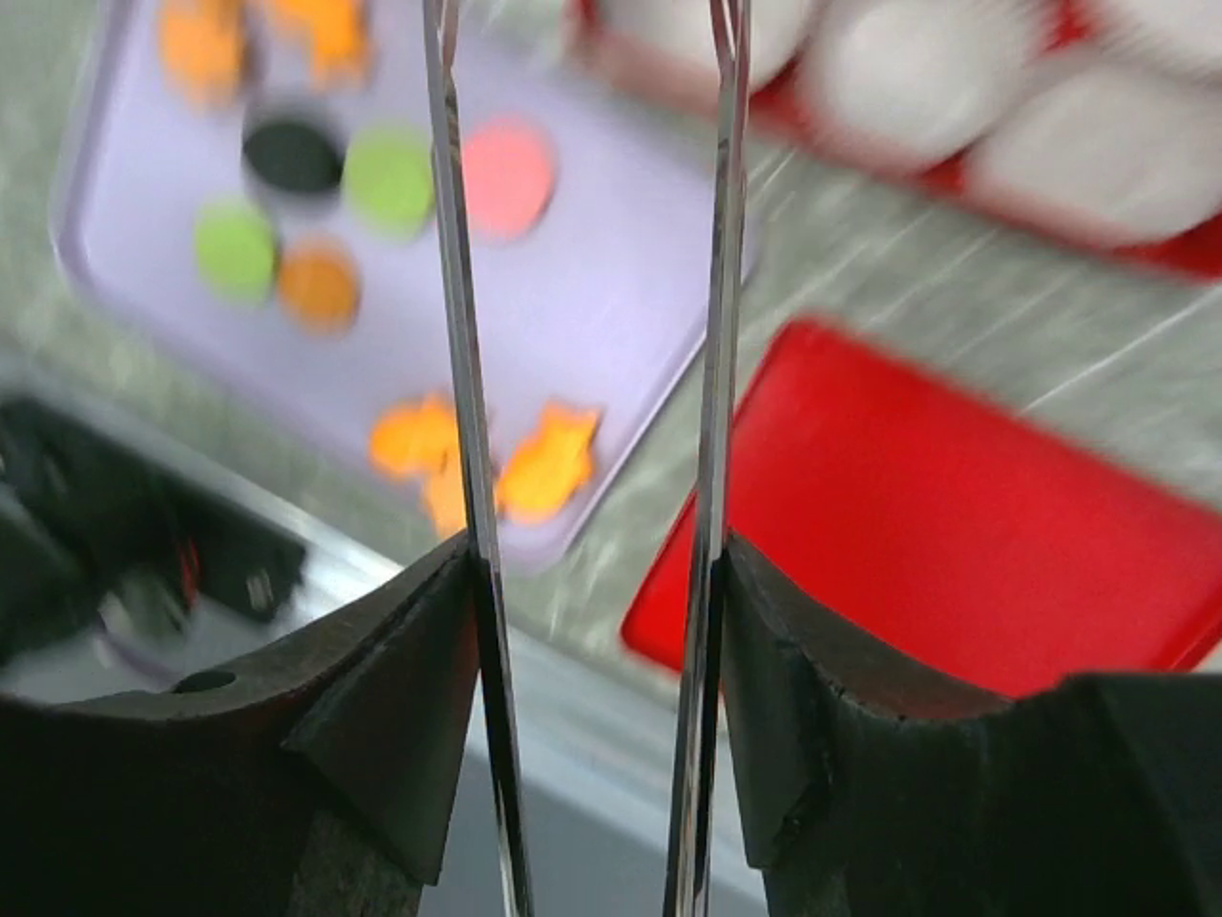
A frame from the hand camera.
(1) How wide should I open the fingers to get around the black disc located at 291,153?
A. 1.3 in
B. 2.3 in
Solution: A.
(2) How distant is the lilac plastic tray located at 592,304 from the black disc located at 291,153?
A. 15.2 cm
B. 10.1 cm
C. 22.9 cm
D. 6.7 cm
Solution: A.
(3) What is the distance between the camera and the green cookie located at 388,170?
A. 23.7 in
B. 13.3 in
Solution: B.
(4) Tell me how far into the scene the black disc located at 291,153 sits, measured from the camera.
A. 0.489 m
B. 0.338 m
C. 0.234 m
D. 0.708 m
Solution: B.
